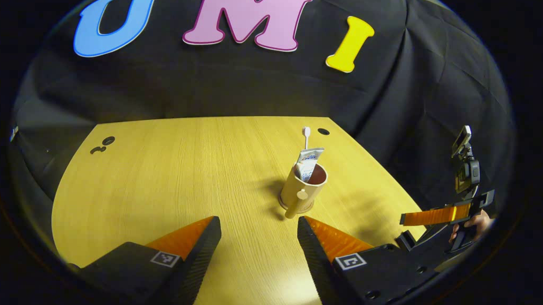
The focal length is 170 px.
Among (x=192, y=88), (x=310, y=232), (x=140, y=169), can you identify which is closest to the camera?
(x=310, y=232)

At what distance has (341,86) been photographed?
26.04 inches

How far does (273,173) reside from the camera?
0.459 metres

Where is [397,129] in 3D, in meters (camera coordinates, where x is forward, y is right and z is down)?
(0.787, 0.749, -0.140)

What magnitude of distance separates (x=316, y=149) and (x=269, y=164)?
0.707 ft

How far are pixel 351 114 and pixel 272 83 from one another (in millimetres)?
505

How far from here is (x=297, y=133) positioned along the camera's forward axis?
65.4 centimetres

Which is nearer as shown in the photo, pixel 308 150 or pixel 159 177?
pixel 308 150

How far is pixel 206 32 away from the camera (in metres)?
0.335

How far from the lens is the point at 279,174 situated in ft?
1.508

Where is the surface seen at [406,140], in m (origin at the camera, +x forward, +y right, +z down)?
(0.769, 0.804, -0.065)

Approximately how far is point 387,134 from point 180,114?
3.481 ft

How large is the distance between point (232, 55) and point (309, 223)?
53.0cm

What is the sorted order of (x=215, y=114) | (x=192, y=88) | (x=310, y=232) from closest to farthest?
(x=310, y=232)
(x=192, y=88)
(x=215, y=114)

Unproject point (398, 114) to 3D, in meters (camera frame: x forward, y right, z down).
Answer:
(0.745, 0.731, -0.237)

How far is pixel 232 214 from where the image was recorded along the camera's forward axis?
1.091 feet

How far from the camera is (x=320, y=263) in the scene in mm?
76

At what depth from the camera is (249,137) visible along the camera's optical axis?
1.862 ft

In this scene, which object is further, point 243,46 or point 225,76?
point 225,76

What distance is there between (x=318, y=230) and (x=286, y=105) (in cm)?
62.3

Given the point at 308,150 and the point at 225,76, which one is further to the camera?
the point at 225,76

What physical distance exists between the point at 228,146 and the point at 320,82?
0.462m

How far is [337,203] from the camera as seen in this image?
16.16 inches
